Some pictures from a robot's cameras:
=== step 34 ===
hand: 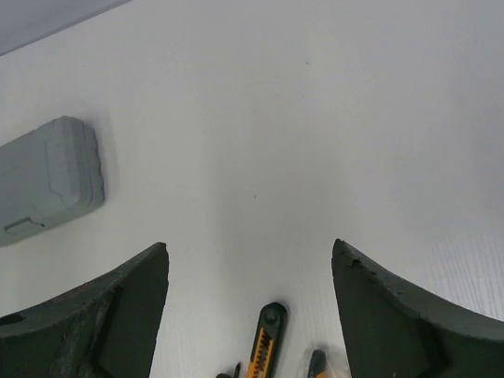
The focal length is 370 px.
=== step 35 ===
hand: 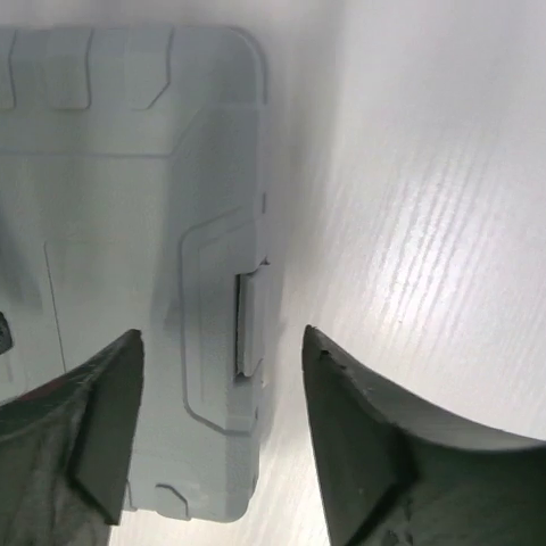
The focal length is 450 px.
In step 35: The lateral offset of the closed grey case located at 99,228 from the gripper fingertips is 4.3 cm to the left.
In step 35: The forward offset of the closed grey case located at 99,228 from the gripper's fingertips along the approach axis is 3.1 cm.
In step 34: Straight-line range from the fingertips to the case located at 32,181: 39.6 cm.
